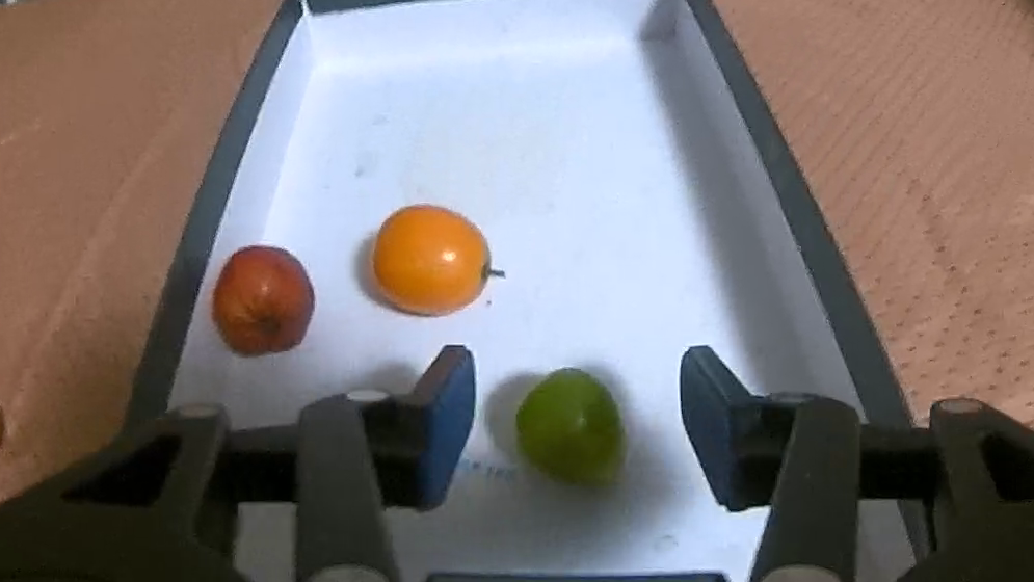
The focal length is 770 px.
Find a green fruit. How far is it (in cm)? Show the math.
Position in the image: (571, 427)
Endpoints: (516, 414), (626, 438)
Apparent size = sqrt((626 - 516)^2 + (438 - 414)^2) = 113 px
True size ≈ 2.7 cm
Distance from the camera = focal length * true size / apparent size = 770 * 2.7 / 113 = 18.4 cm
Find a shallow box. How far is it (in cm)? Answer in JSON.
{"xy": [731, 77], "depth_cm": 26.7}
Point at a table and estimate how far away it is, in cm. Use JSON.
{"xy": [1032, 264], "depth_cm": 23.7}
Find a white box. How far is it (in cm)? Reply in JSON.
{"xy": [524, 77], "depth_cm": 32.4}
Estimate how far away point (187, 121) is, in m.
0.31
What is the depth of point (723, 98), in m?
0.28
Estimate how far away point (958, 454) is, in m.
0.07
